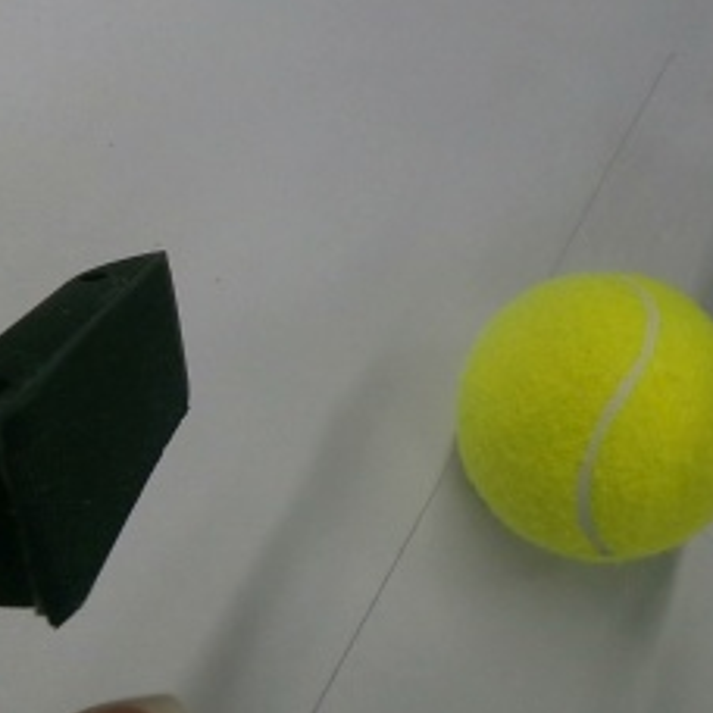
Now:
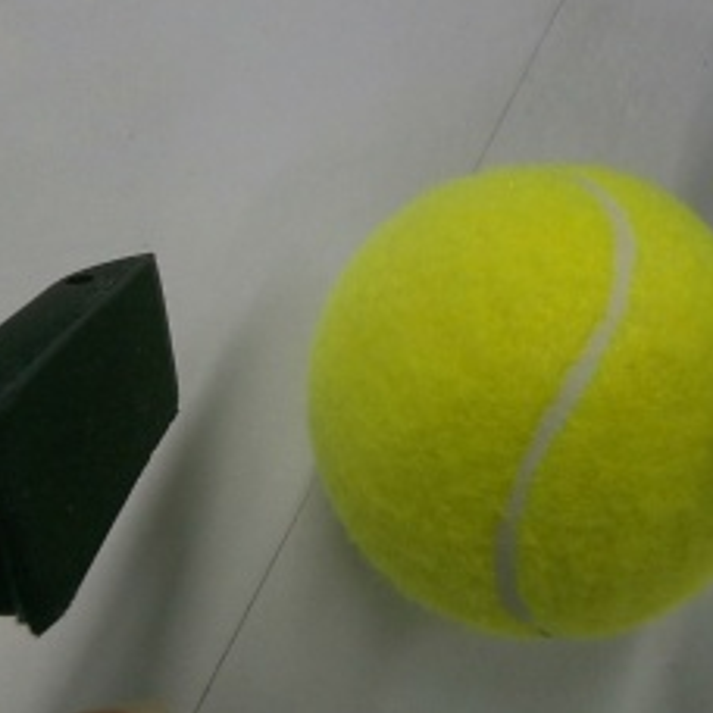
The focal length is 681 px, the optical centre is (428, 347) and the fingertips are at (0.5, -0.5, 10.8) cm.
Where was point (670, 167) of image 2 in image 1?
[693, 275]
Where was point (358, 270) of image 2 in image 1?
[495, 329]
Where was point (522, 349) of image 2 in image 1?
[596, 369]
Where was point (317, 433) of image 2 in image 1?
[469, 421]
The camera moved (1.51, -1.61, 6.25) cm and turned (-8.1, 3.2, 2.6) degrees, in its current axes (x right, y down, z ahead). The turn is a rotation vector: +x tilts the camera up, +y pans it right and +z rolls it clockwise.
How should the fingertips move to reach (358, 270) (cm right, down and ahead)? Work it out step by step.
Match in image 1: (495, 329)
Lens distortion: small
With the camera's turn undone = (495, 329) rotated by (8.1, -3.2, -2.6) degrees = (454, 230)
Shift in x = 454 - 358 = 96 px
Pixels from centre = 454 - 428 = 26 px
Depth = (focal length × move right - pixels from centre × move ahead) / shift = (681 × 1.51 - 26 × 6.25) / 96 = (1028.31 - 162.5) / 96 = 865.81 / 96 = 9.0 cm
Right of the camera = (x - centre x) × depth / focal length = (358 - 428) × 9.0 / 681 = -0.9 cm
Down from the camera = (y - centre y) × depth / focal length = (270 - 347) × 9.0 / 681 = -1.0 cm
From the fingertips = (right, down, depth) - fingertips = (-0.9, -1.0, 9.0) - (0.5, -0.5, 10.8) = (-1.4, -0.5, -1.8) cm
Between the fingers? maybe
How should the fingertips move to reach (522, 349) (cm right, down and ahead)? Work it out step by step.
Match in image 1: (596, 369)
Lens distortion: small
With the camera's turn undone = (596, 369) rotated by (8.1, -3.2, -2.6) degrees = (556, 266)
Shift in y = 266 - 349 = -83 px
Pixels from centre = 266 - 347 = -81 px
Depth = (focal length × move down - pixels from centre × move ahead) / shift = (681 × (-1.61) - (-81) × 6.25) / (-83) = (-1096.41 - (-506.25)) / (-83) = -590.16 / (-83) = 7.1 cm
Right of the camera = (x - centre x) × depth / focal length = (522 - 428) × 7.1 / 681 = 1.0 cm
Down from the camera = (y - centre y) × depth / focal length = (349 - 347) × 7.1 / 681 = 0.0 cm
From the fingertips = (right, down, depth) - fingertips = (1.0, 0.0, 7.1) - (0.5, -0.5, 10.8) = (0.5, 0.5, -3.7) cm
Between the fingers? maybe
